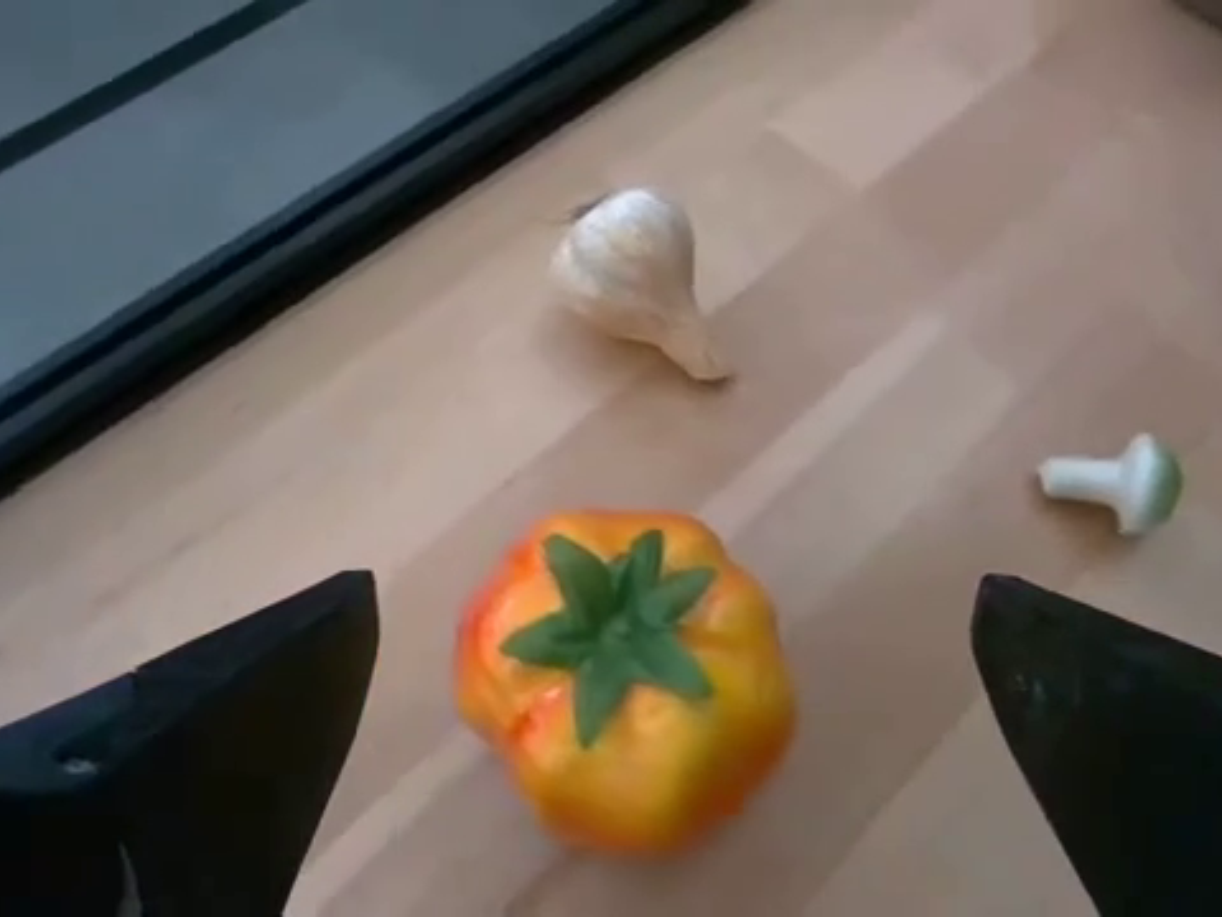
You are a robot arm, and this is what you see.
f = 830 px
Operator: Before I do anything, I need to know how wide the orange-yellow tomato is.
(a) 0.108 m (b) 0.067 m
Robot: (b) 0.067 m
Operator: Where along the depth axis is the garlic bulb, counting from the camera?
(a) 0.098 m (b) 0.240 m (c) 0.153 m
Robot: (b) 0.240 m
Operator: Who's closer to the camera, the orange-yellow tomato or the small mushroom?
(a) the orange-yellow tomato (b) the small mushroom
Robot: (a) the orange-yellow tomato
